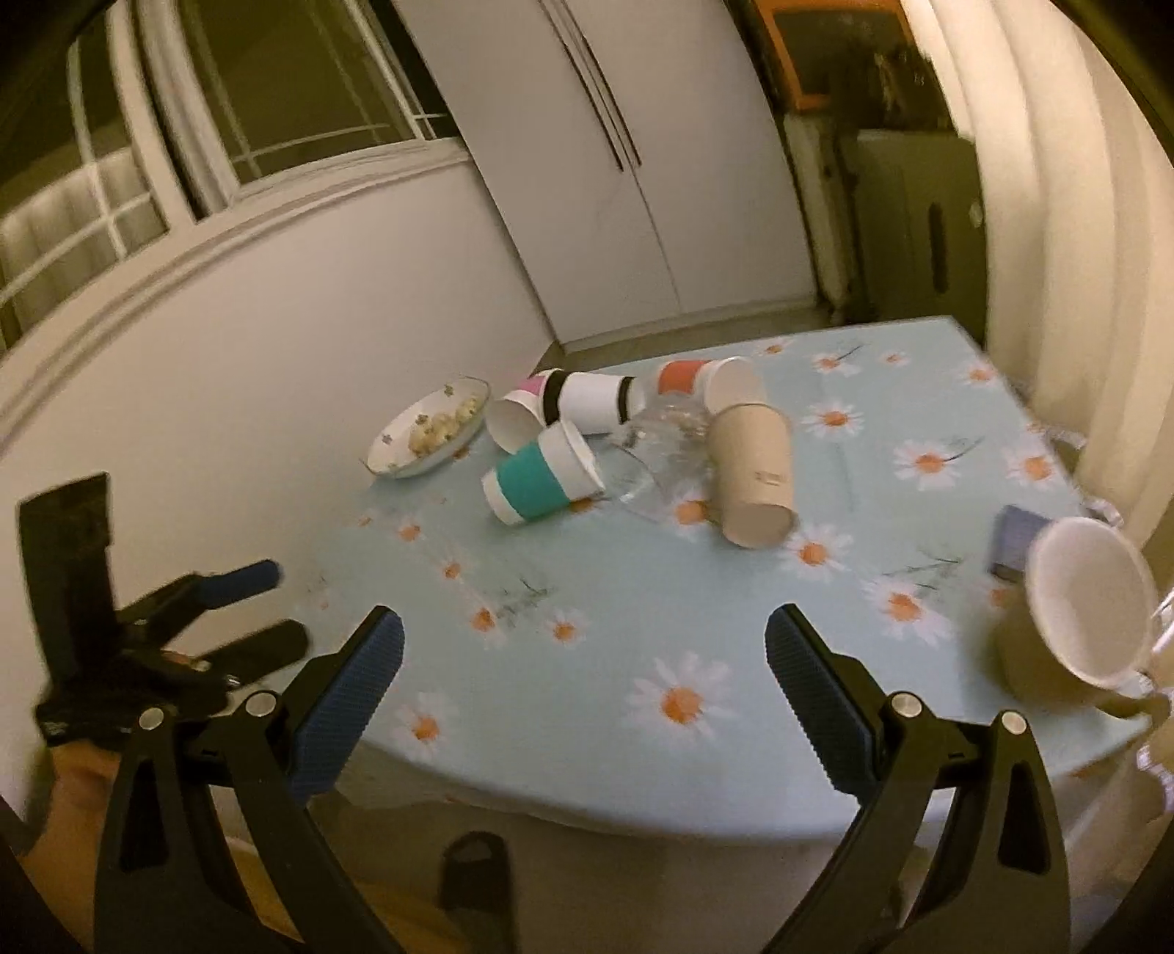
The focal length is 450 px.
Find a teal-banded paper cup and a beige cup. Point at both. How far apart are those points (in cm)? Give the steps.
Teal-banded paper cup: at (552, 472), depth ≈ 36.9 cm
Beige cup: at (748, 435), depth ≈ 29.3 cm
Difference in the image plane ≈ 14.0 cm
Depth difference = 36.9 - 29.3 = 7.6 cm
Distance = √(difference in the image plane² + depth difference²) = √(14.0² + 7.6²) = 15.9 cm
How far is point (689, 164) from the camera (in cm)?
113.5
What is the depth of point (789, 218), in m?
1.17
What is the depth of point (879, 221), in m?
0.72
